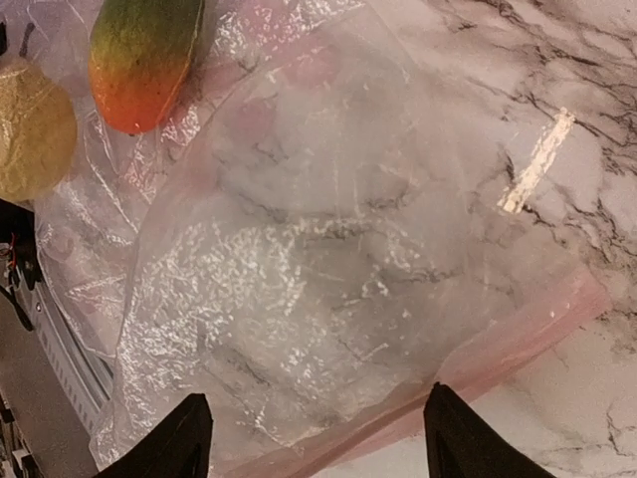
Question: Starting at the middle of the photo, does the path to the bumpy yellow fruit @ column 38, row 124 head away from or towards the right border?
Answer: away from

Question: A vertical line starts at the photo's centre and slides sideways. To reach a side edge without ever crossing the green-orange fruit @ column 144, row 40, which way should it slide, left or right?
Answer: right

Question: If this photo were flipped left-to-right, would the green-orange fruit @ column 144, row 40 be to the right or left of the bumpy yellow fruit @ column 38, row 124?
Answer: left

